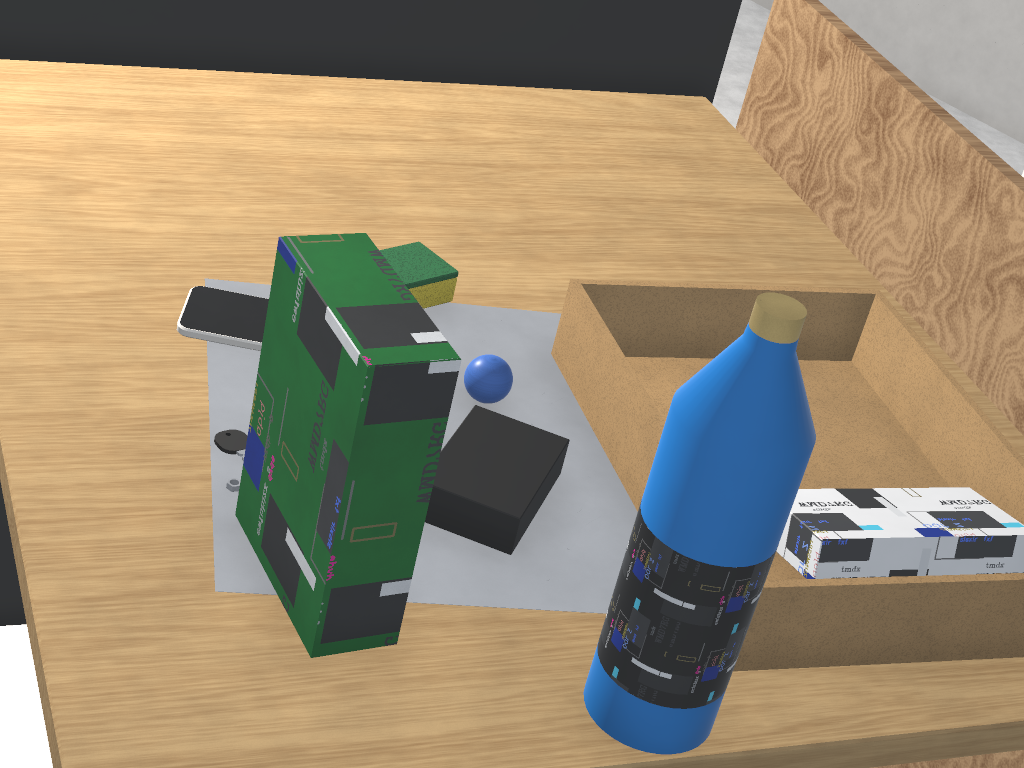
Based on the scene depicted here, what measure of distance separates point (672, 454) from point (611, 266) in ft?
2.187

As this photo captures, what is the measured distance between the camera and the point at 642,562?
1.090 meters

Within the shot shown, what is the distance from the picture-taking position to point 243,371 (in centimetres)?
141.6

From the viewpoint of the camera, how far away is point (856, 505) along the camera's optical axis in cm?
135.0

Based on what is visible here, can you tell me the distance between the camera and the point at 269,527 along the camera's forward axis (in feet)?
3.935

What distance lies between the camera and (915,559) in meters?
1.310

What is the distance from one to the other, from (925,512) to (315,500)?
49.6 cm

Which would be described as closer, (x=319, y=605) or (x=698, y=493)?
(x=698, y=493)

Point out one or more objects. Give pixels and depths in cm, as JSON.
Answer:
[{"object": "box", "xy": [899, 533], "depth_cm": 130.6}]

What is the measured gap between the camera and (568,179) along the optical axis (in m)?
1.843

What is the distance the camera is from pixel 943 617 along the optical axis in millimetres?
1261

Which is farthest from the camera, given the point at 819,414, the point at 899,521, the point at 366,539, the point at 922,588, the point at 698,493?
the point at 819,414

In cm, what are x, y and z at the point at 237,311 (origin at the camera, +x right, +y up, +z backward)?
(-22.7, 6.0, -147.4)

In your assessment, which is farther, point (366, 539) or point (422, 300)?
point (422, 300)

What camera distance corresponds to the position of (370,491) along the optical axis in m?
1.090

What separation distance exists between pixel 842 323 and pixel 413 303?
0.615m

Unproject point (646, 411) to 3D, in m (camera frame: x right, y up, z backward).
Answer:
(0.102, -0.021, -1.353)

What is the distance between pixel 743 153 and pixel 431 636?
3.150 feet
